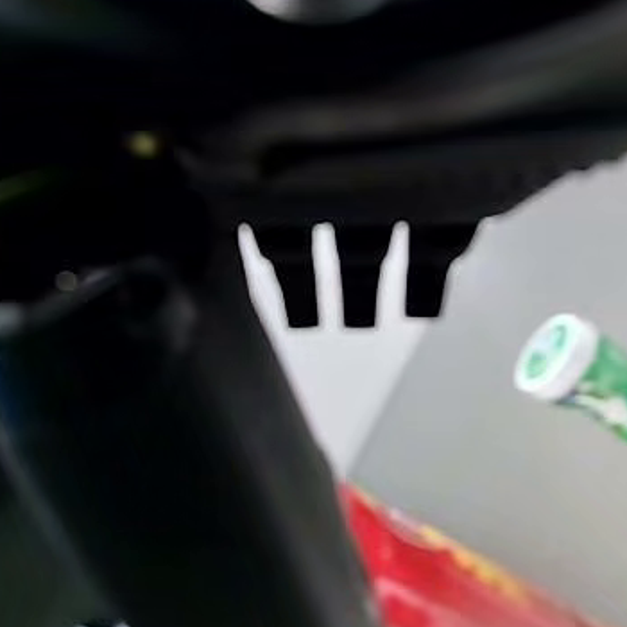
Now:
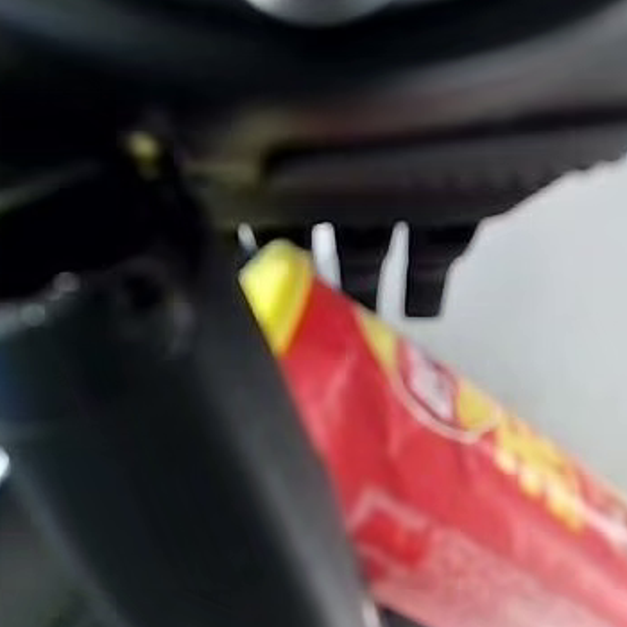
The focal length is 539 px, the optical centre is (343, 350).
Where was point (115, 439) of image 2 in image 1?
on the gripper
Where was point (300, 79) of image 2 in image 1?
on the gripper
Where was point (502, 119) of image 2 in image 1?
on the gripper
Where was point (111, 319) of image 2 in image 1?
on the gripper
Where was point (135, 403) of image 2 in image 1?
on the gripper
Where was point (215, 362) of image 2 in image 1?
on the gripper
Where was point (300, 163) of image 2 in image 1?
on the gripper
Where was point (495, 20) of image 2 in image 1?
on the gripper
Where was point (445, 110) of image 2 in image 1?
on the gripper
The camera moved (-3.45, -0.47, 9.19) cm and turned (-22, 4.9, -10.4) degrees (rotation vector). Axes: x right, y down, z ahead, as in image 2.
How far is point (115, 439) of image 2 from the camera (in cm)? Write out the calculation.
In image 1: it moves with the camera, so can't triangulate
Depth ≈ 6.1 cm
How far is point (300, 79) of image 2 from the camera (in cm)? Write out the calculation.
In image 1: it moves with the camera, so can't triangulate
Depth ≈ 4.7 cm
